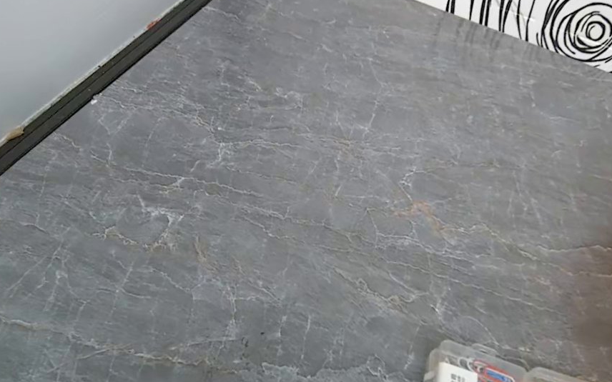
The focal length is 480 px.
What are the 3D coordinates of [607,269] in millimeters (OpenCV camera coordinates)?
(218, 54, 340)

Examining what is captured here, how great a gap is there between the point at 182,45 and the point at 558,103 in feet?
1.179

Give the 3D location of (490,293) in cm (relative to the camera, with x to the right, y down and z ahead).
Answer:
(12.3, 6.4, 31.4)

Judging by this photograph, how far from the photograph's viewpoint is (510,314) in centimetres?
30.6

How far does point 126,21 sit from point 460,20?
1.181 ft

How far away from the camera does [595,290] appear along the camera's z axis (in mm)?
326

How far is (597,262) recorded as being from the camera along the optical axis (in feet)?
1.128

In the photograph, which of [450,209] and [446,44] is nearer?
[450,209]

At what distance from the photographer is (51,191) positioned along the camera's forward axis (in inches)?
12.62

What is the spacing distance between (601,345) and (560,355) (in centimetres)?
3.2

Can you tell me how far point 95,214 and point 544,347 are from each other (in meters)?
0.296

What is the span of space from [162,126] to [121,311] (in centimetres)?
14.8

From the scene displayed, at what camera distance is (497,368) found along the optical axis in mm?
256

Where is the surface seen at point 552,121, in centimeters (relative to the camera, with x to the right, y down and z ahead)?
(23.0, -6.0, 44.3)

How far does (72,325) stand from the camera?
26.6cm

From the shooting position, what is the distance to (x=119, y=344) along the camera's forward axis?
0.862 ft

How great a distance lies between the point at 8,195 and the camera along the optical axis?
314mm

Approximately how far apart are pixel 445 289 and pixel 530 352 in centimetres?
6.1

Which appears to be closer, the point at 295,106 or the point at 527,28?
the point at 295,106

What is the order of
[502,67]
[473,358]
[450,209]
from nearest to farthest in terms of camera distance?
[473,358]
[450,209]
[502,67]

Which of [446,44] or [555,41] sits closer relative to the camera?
[446,44]

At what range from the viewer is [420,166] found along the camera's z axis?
383 mm

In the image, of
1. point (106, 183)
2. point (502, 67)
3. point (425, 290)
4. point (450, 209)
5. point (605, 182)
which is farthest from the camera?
point (502, 67)
